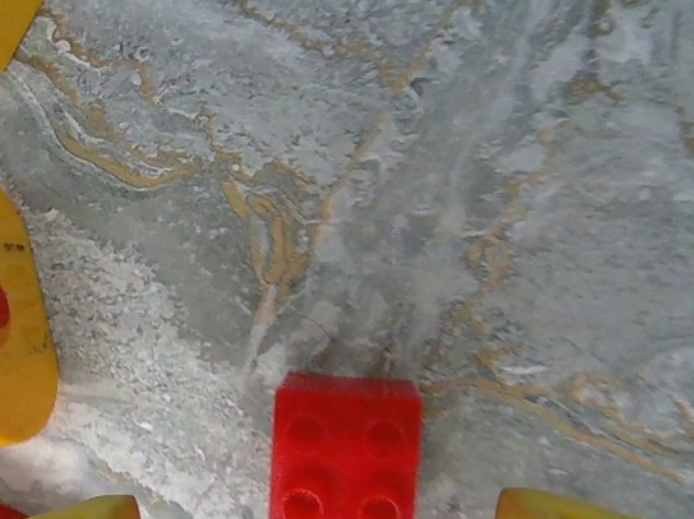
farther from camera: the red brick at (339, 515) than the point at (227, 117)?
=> No.
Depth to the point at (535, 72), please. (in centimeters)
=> Somewhere near 14.3 centimeters.
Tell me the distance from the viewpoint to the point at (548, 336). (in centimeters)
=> I'd say 14.3 centimeters.
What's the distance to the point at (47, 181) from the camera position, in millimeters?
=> Around 146 millimeters.
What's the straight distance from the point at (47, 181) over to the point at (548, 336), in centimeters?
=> 12.9 centimeters or so.
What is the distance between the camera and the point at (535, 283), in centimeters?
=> The camera is 14.3 centimeters from the point at (535, 283).
